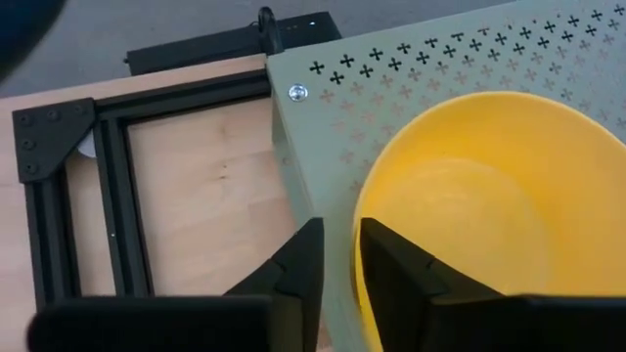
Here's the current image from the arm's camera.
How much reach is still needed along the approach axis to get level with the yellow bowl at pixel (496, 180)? 4.1 cm
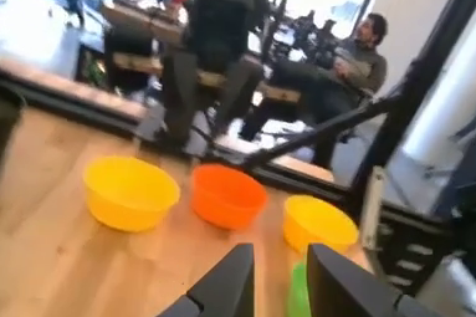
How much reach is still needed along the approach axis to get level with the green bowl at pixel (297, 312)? 27.6 cm
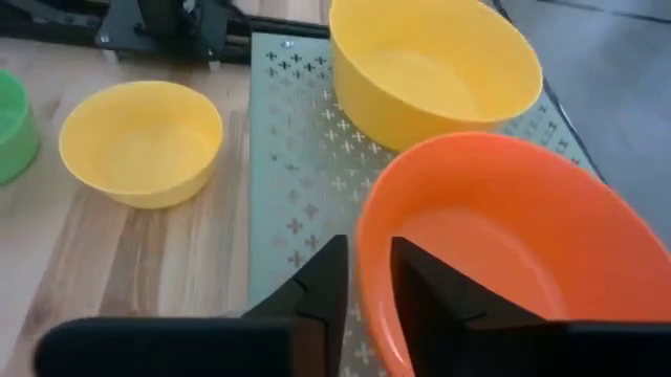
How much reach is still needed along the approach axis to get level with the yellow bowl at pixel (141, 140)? 21.3 cm
